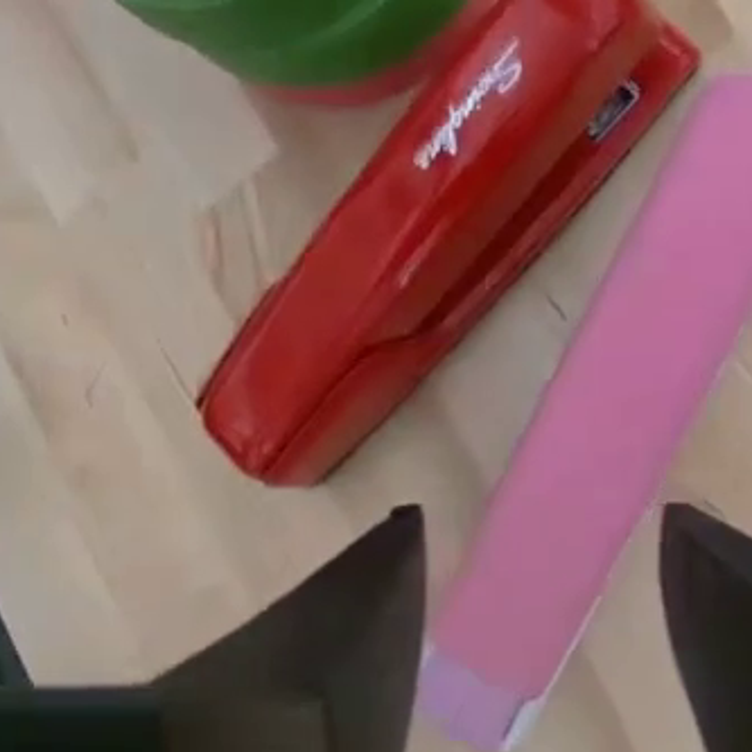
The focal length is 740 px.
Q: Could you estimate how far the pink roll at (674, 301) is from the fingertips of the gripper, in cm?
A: 6.5 centimeters
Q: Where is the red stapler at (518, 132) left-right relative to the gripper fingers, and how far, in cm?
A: Left: 0.2 centimeters
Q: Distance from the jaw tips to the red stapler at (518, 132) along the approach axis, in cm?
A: 9.0 centimeters
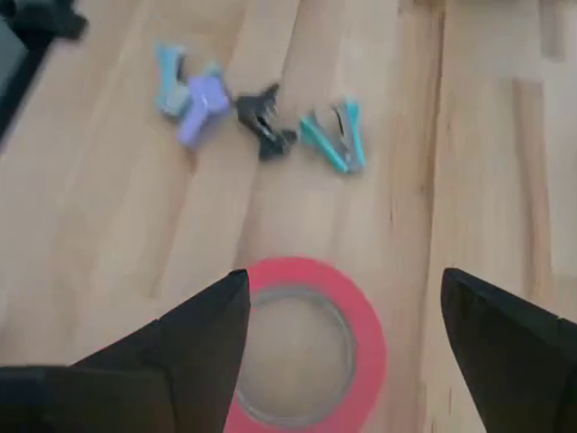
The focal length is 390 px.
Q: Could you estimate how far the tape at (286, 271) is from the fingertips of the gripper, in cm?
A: 16.9 centimeters
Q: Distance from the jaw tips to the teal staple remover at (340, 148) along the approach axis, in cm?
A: 20.5 centimeters
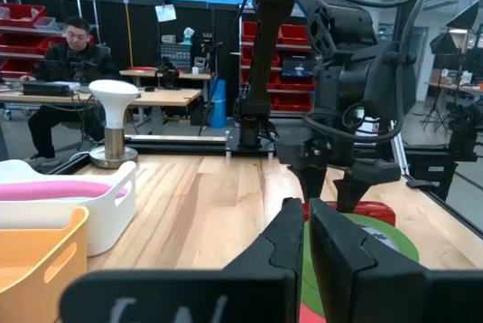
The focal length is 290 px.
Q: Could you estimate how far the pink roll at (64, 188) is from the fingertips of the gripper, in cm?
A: 43.2 centimeters
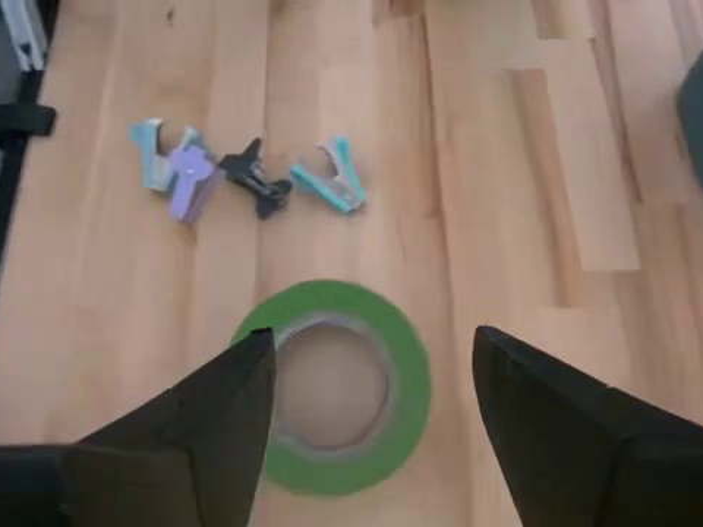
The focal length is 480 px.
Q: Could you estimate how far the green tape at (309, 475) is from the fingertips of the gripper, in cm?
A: 17.2 centimeters
